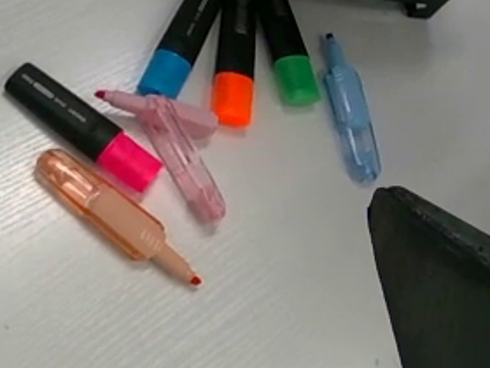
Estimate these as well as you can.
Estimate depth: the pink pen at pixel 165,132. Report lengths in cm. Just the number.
42.7
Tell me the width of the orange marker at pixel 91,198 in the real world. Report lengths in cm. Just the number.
2.5
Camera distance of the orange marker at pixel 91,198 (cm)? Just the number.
39.5
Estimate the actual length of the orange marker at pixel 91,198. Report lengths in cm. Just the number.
11.8
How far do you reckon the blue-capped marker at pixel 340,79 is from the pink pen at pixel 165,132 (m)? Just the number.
0.144
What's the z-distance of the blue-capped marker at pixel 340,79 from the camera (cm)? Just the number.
49.2
